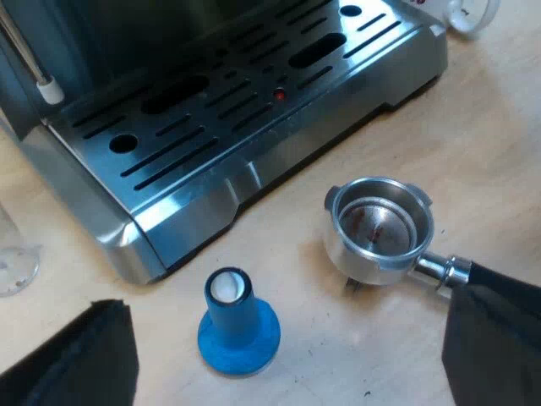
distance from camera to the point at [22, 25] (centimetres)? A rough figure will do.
31 centimetres
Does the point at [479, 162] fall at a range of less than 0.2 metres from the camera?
No
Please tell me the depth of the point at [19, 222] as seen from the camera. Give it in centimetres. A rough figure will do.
38 centimetres
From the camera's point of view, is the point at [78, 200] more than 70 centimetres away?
No
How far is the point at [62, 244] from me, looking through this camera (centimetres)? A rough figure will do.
37 centimetres
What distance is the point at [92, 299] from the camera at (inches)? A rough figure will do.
13 inches
